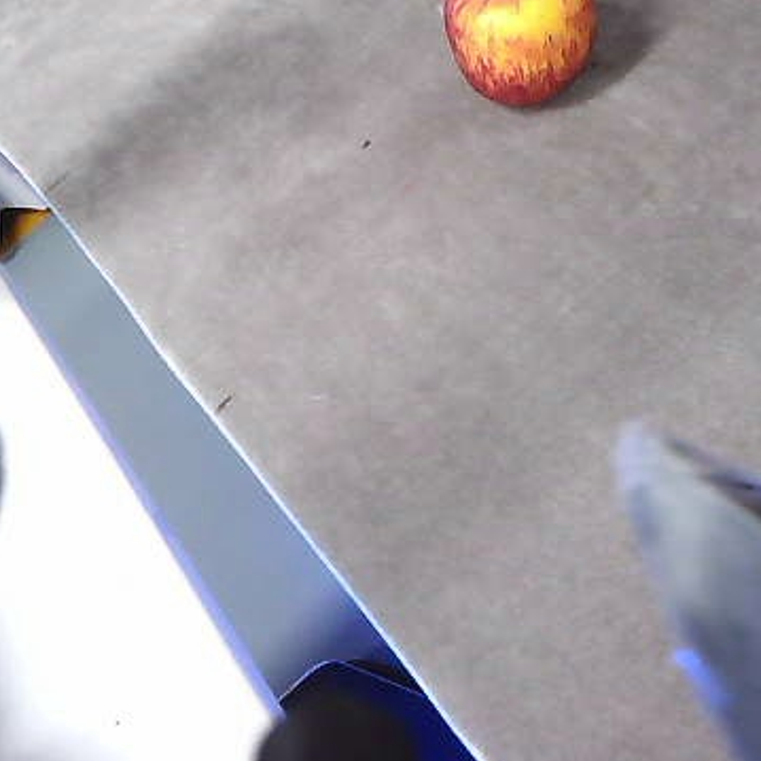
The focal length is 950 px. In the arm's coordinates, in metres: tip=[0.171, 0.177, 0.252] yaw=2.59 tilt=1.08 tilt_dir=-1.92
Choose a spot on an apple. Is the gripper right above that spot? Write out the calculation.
Apple: at (520, 15)
Going straight down, the gripper lands: below the image
Error right in the image ≈ 0.034 m
Error up in the image ≈ 0.292 m
Image right, in the arm's axes = (cos(yaw), sin(yaw)) = (cos(2.59), sin(2.59)) = (-0.852, 0.524)
Image up, in the arm's axes = (-sin(yaw), cos(yaw)) = (-0.524, -0.852)
Move = error right × image right + error up × image up = 0.034 × (-0.852, 0.524) + 0.292 × (-0.524, -0.852) = (-0.182, -0.231) m
Target = tip + move = (0.171, 0.177) + (-0.182, -0.231) = (-0.011, -0.054) m
Distance to move = √((-0.182)² + (-0.231)²) = 0.294 m
Lined up (within 0.02 m)? 0.294 ≥ 0.02, so no
